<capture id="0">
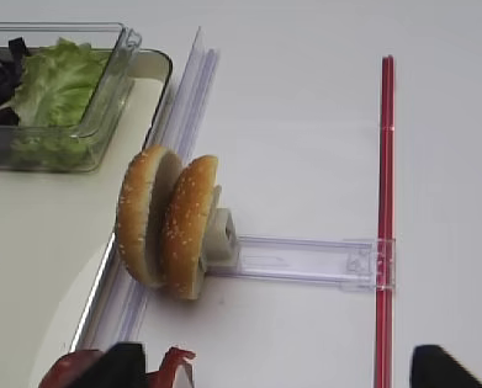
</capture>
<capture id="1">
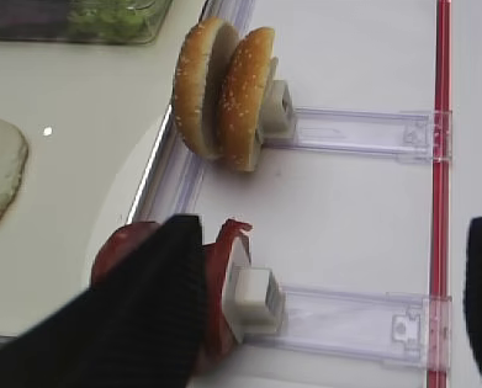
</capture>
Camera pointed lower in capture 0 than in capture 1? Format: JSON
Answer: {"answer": "no"}
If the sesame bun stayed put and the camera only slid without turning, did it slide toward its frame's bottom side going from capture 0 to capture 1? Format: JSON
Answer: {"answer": "yes"}
